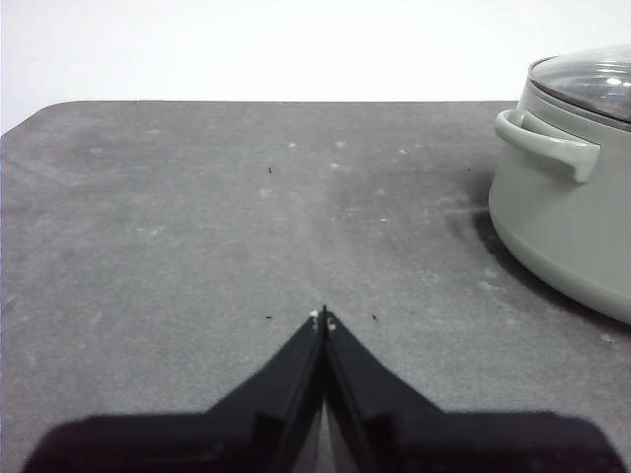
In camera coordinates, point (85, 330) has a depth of 11.6 inches.
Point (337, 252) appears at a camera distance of 14.9 inches.
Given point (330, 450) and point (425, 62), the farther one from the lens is point (425, 62).
